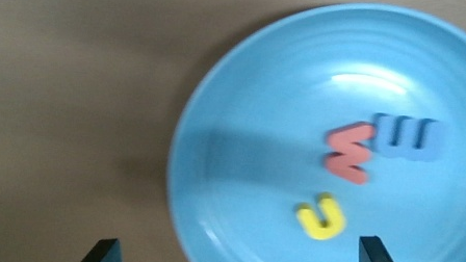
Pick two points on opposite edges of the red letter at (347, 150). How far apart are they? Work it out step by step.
Real size ≈ 3.2 cm
Opposite edges: (344, 178), (351, 124)
Size in the image = √((351 − 344)² + (178 − 124)²) = 54 px
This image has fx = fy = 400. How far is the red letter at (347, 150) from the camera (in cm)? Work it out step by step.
Depth = focal length × real size / size in the image = 400 × 3.2 / 54 = 23.7 cm
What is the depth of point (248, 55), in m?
0.21
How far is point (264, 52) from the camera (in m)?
0.21
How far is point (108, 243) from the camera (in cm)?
14.1
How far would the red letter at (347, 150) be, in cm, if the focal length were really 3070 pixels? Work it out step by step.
Depth = focal length × real size / size in the image = 3070 × 3.2 / 54 = 181.9 cm
